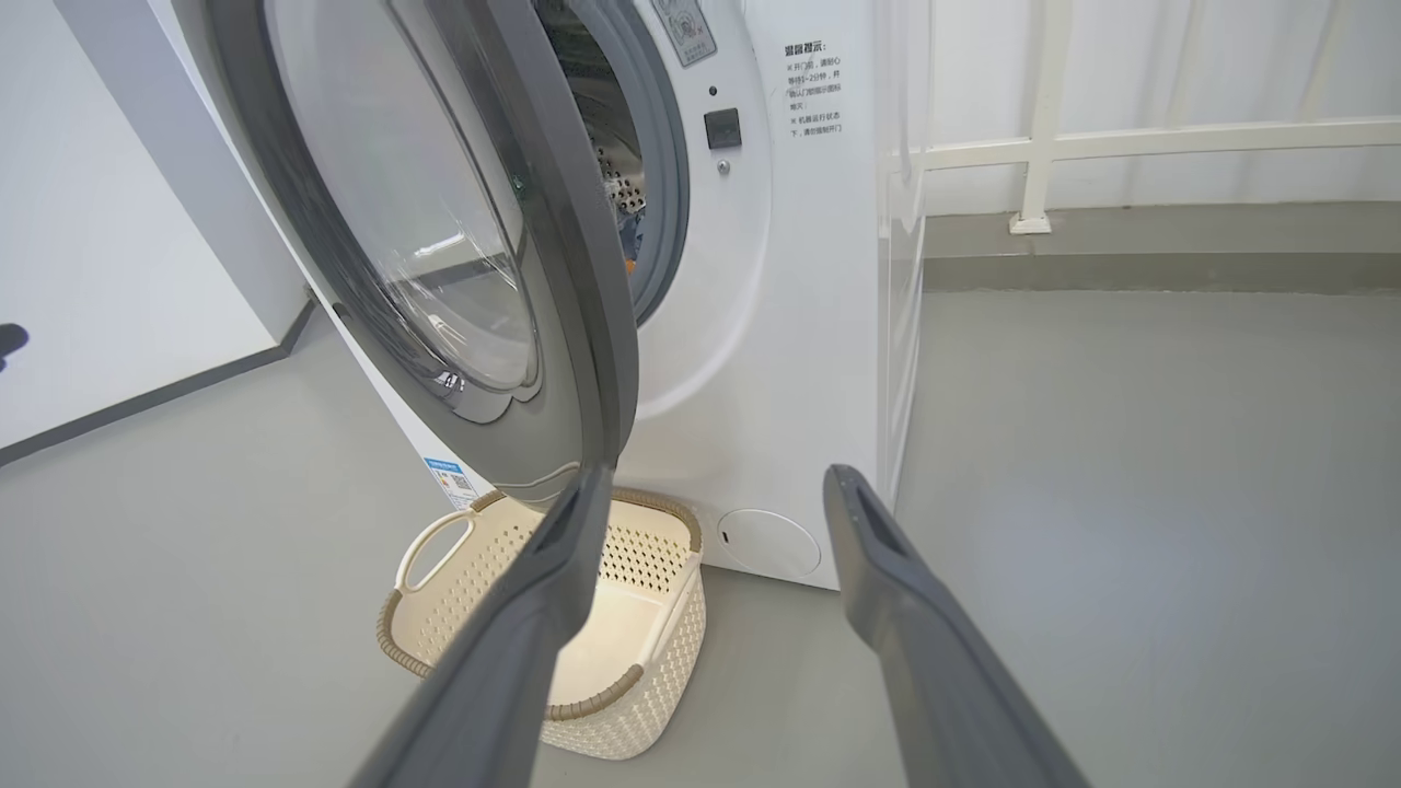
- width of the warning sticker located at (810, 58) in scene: 3.0 cm
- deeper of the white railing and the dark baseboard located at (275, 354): the dark baseboard
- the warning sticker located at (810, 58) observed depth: 28.5 cm
